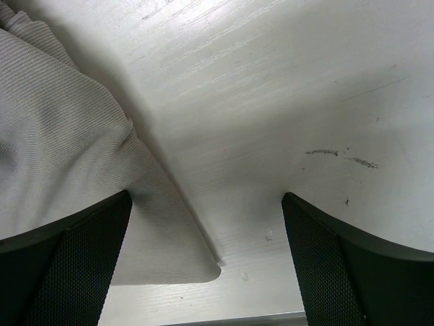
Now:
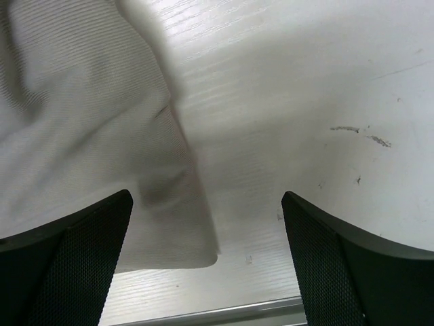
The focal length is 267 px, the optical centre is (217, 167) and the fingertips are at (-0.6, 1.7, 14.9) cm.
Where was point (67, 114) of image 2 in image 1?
[36, 159]
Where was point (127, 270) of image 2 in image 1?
[132, 282]
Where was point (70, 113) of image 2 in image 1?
[39, 158]
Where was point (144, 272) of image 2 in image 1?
[148, 284]
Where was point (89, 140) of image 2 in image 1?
[66, 178]
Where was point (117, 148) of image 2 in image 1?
[96, 178]
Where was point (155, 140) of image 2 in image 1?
[128, 166]
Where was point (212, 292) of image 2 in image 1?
[217, 304]
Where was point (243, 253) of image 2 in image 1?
[241, 270]
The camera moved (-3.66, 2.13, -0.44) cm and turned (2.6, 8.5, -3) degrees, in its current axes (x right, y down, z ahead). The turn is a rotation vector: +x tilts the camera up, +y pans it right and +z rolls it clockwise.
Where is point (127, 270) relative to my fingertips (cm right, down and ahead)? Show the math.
In image 1: (132, 282)
Lens distortion: small
Without the rotation = (132, 282) rotated by (-2.6, -8.5, 3) degrees = (76, 299)
Disparity in x = 76 - 127 = -51 px
Pixels from centre = 76 - 217 = -141 px
Depth = (focal length * move right - pixels from centre * move ahead) / disparity = (267 * (-3.66) - (-141) * (-0.44)) / (-51) = (-977.22 - 62.04) / (-51) = -1039.26 / (-51) = 20.4 cm
Right of the camera = (x - centre x) * depth / focal length = (127 - 217) * 20.4 / 267 = -6.9 cm
Down from the camera = (y - centre y) * depth / focal length = (270 - 167) * 20.4 / 267 = 7.9 cm
From the fingertips = (right, down, depth) - fingertips = (-6.9, 7.9, 20.4) - (-0.6, 1.7, 14.9) = (-6.3, 6.2, 5.5) cm
If I closed now, would that point be between the fingertips? no
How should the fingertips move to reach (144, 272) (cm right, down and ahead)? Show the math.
In image 1: (148, 284)
Lens distortion: small
Without the rotation = (148, 284) rotated by (-2.6, -8.5, 3) degrees = (95, 300)
Disparity in x = 95 - 144 = -49 px
Pixels from centre = 95 - 217 = -122 px
Depth = (focal length * move right - pixels from centre * move ahead) / disparity = (267 * (-3.66) - (-122) * (-0.44)) / (-49) = (-977.22 - 53.68) / (-49) = -1030.9 / (-49) = 21.0 cm
Right of the camera = (x - centre x) * depth / focal length = (144 - 217) * 21.0 / 267 = -5.7 cm
Down from the camera = (y - centre y) * depth / focal length = (272 - 167) * 21.0 / 267 = 8.3 cm
From the fingertips = (right, down, depth) - fingertips = (-5.7, 8.3, 21.0) - (-0.6, 1.7, 14.9) = (-5.1, 6.6, 6.1) cm
If I closed now, would that point be between the fingertips? no
